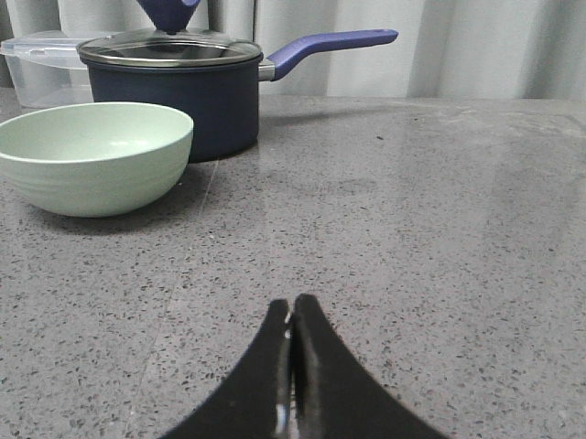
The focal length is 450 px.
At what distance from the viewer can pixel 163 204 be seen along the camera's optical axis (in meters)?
0.339

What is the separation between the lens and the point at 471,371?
0.201 meters

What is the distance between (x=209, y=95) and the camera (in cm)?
38.9

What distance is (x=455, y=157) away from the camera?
1.442 ft

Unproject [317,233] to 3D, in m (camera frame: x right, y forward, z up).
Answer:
(0.018, 0.305, -0.017)

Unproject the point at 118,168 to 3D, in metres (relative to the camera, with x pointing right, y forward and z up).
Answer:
(-0.103, 0.272, 0.024)

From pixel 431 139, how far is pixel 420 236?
0.217 meters

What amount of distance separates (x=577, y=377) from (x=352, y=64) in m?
0.524

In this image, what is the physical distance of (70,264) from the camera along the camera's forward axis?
266 millimetres

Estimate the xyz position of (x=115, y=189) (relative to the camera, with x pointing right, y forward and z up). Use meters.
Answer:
(-0.108, 0.281, 0.012)

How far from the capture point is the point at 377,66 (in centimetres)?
64.3

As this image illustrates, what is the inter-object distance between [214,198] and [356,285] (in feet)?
0.478

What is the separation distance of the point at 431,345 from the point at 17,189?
25.8 cm

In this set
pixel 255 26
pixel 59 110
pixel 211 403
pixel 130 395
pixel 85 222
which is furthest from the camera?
pixel 255 26

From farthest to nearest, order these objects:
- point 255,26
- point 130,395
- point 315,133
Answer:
point 255,26 > point 315,133 > point 130,395

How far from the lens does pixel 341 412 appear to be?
66 mm

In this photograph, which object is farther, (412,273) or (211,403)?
(412,273)

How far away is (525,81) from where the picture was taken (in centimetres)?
65.2

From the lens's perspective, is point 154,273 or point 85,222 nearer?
point 154,273

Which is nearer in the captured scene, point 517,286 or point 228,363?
point 228,363

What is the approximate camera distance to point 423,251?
0.287 meters

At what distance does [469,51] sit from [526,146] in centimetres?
22.7

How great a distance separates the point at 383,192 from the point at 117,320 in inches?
8.83
